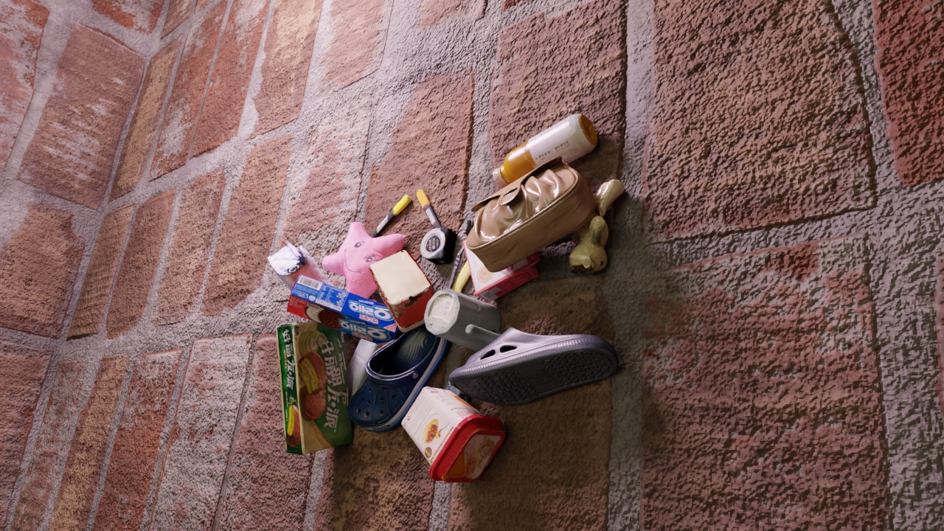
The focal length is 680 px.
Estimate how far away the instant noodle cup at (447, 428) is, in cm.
104.6
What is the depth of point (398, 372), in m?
1.15
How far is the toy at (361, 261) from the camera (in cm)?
136.6
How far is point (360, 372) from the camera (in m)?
1.31
